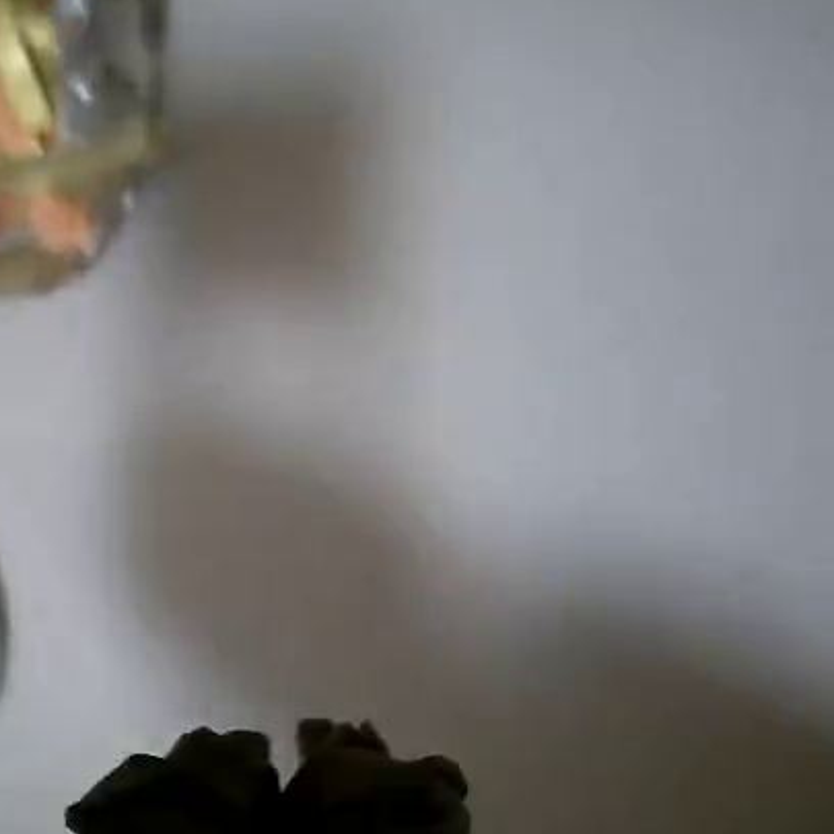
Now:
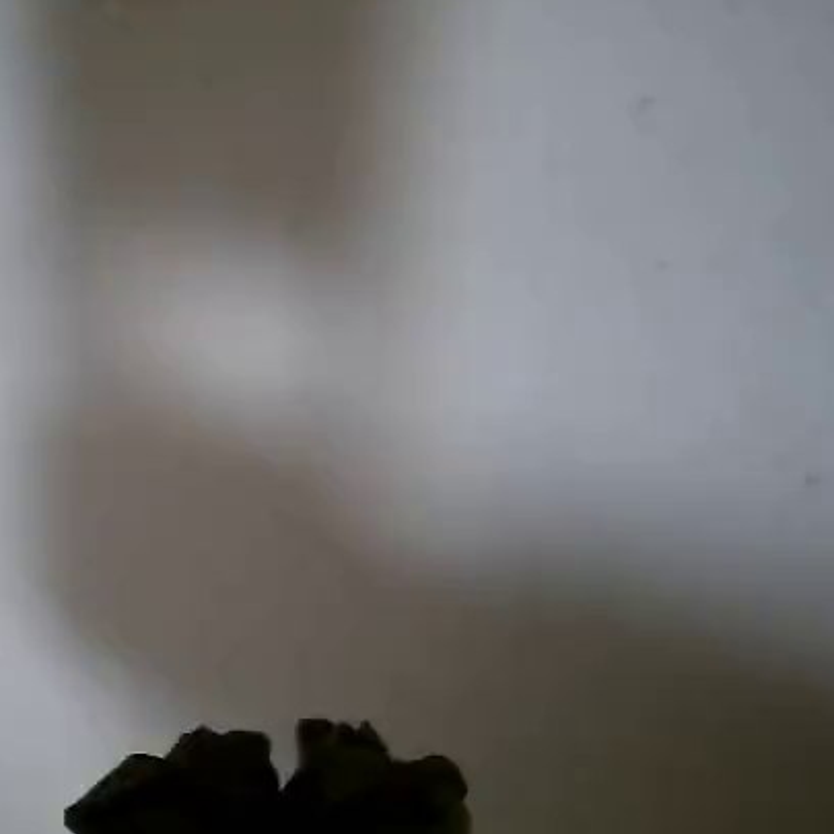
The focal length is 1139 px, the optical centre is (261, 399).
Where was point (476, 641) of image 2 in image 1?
[568, 705]
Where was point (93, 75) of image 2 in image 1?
[294, 232]
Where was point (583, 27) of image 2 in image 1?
[685, 232]
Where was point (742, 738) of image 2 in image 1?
[770, 786]
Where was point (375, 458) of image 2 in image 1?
[501, 556]
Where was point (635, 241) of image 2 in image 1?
[712, 397]
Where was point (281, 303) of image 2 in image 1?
[436, 430]
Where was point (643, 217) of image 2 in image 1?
[719, 378]
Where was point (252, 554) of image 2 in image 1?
[391, 631]
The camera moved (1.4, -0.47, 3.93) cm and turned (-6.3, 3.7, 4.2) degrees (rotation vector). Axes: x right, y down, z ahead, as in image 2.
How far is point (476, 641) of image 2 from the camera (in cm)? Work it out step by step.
Match in image 1: (568, 705)
Lens distortion: too large to triangulate
Depth by eye: about 14.9 cm
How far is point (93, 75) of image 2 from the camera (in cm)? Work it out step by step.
Match in image 1: (294, 232)
Lens distortion: too large to triangulate
Depth by eye: about 15.4 cm
